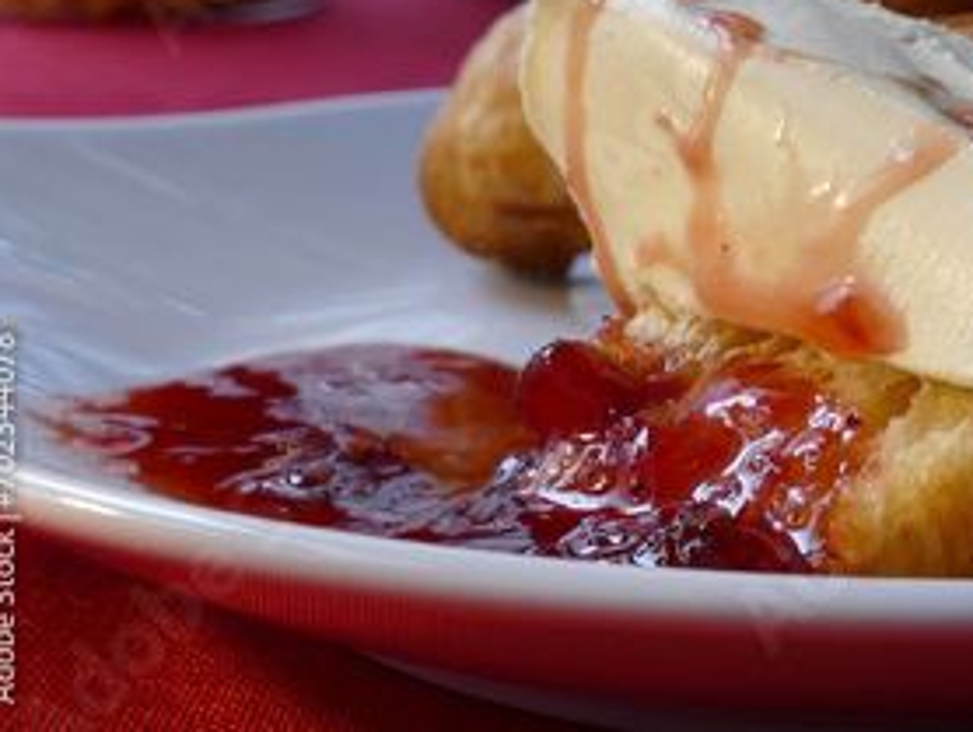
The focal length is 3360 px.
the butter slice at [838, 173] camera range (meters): 0.269
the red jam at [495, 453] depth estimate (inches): 11.7
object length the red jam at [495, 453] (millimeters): 69
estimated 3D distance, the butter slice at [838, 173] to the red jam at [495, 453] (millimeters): 49
